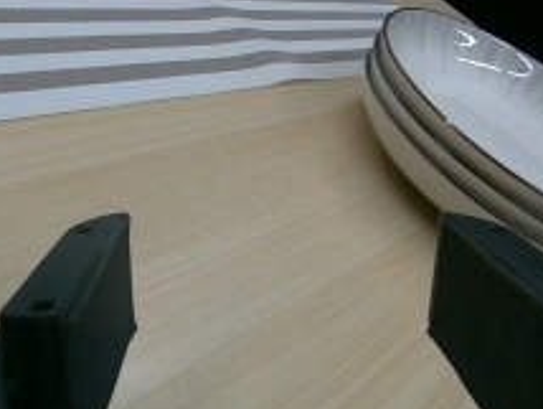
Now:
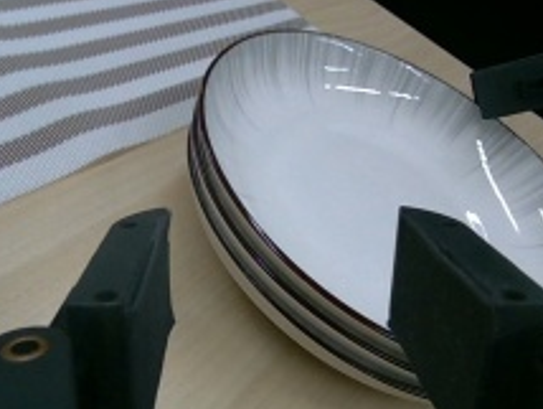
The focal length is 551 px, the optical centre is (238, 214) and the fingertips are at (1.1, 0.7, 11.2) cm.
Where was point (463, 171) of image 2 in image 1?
out of view
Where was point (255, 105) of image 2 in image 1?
[407, 60]
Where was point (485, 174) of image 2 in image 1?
out of view
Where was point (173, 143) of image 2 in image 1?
[340, 84]
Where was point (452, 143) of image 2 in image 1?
out of view
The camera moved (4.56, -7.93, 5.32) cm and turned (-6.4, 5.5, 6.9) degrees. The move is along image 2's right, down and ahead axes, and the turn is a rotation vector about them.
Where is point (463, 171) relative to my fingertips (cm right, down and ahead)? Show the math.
Same point in image 1: out of view, so can't triangulate
Depth: about 27.6 cm
Right of the camera = (x - centre x) * depth / focal length = (463 - 238) * 27.6 / 551 = 11.3 cm
Down from the camera = (y - centre y) * depth / focal length = (171 - 214) * 27.6 / 551 = -2.2 cm
Offset = (right, down, depth) - fingertips = (11.3, -2.2, 27.6) - (1.1, 0.7, 11.2) = (10.2, -2.9, 16.4) cm
Between the fingers? no
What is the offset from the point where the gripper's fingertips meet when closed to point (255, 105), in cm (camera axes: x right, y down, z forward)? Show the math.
Same point in image 1: (407, 60)
Lens distortion: small
With the camera's turn undone = (407, 60) rotated by (6.4, -5.5, -6.9) degrees = (333, -21)
Shift in y = -21 - 105 = -126 px
Pixels from centre = -21 - 214 = -235 px
Depth = (focal length * move down - pixels from centre * move ahead) / shift = (551 * (-7.93) - (-235) * 5.32) / (-126) = (-4369.43 - (-1250.2)) / (-126) = -3119.23 / (-126) = 24.8 cm
Right of the camera = (x - centre x) * depth / focal length = (255 - 238) * 24.8 / 551 = 0.8 cm
Down from the camera = (y - centre y) * depth / focal length = (105 - 214) * 24.8 / 551 = -4.9 cm
Offset = (right, down, depth) - fingertips = (0.8, -4.9, 24.8) - (1.1, 0.7, 11.2) = (-0.3, -5.6, 13.6) cm
Between the fingers? no
